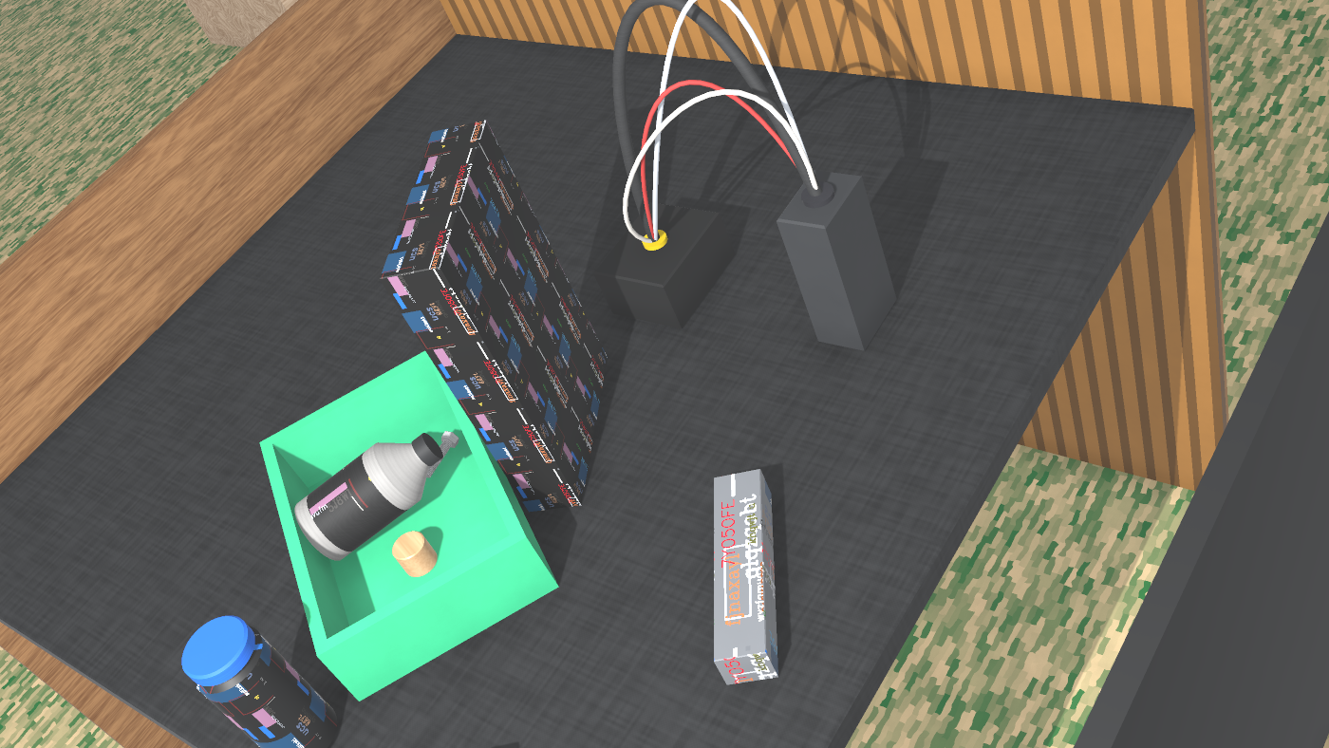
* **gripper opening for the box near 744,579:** 4.9 cm
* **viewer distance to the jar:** 107.3 cm
